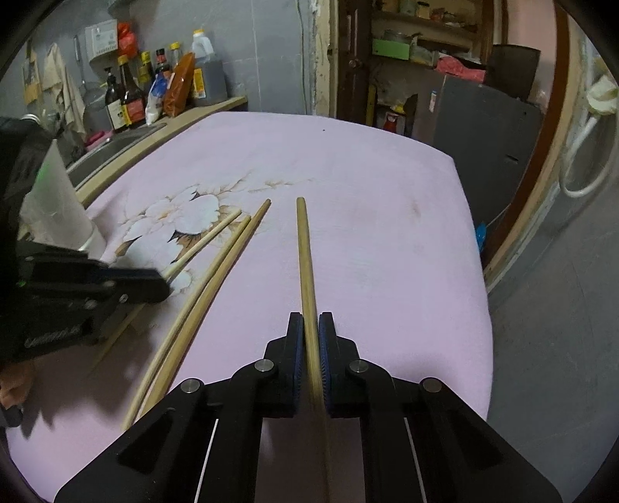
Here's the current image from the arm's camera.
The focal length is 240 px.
* **lens-to-spot at (x=422, y=336) distance (m):** 0.122
* **more distant of the spot at (x=458, y=240) / the spot at (x=361, y=135):** spot at (x=361, y=135)
* **depth at the darker chopstick at pixel (x=304, y=248) (m):** 0.165
* **estimated 3D distance, the spot at (x=305, y=401) to the spot at (x=419, y=366) (m):** 0.064
* **measured depth of the spot at (x=114, y=356) (m):** 0.114
